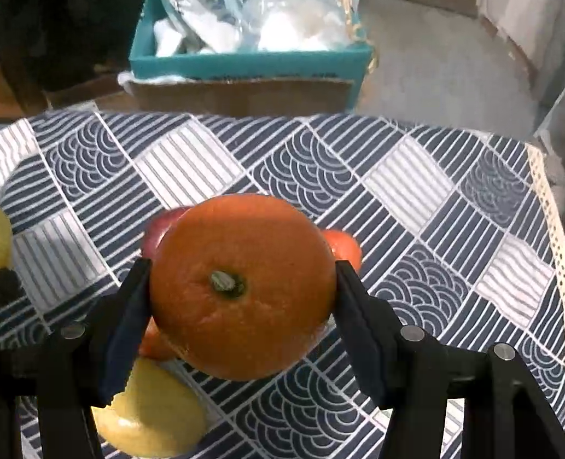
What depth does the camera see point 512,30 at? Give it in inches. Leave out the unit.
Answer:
44.7
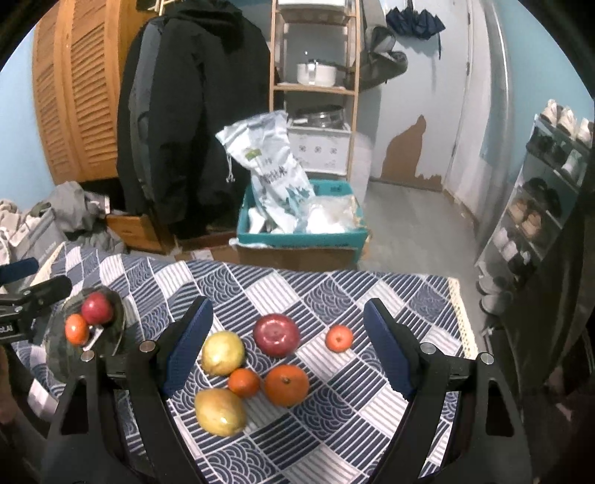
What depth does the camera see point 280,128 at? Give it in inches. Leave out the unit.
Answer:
24.7
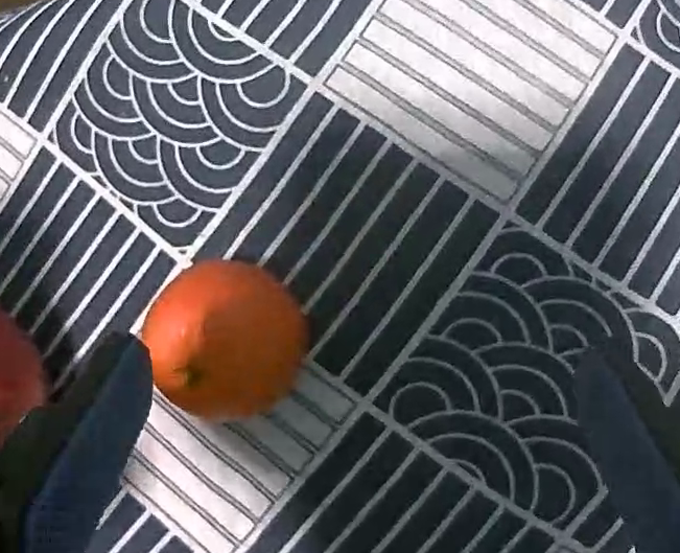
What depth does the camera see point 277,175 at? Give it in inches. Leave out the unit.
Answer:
8.1
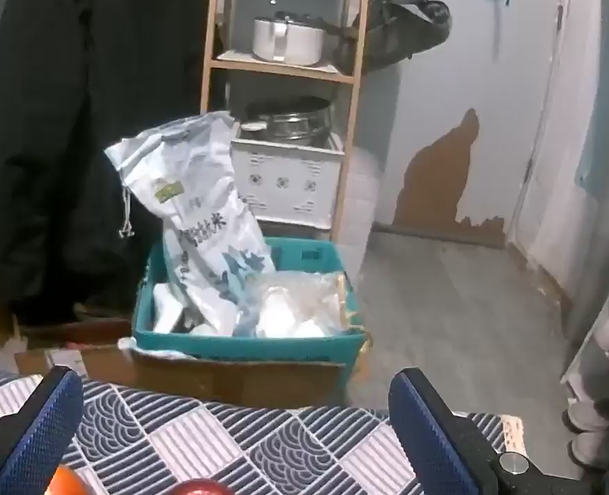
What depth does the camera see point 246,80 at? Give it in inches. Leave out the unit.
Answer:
39.2
